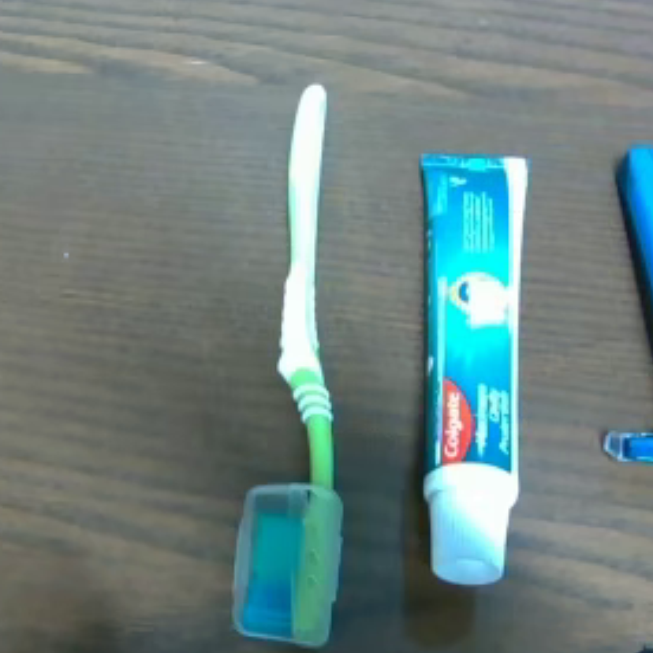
Mirror this picture across its vertical midline: is the toothpaste tube now right or left of centre? Format: JSON -> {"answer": "left"}
Suppose the toothpaste tube gets nudged to the right in the picture; would it end up more centred? Format: JSON -> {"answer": "no"}
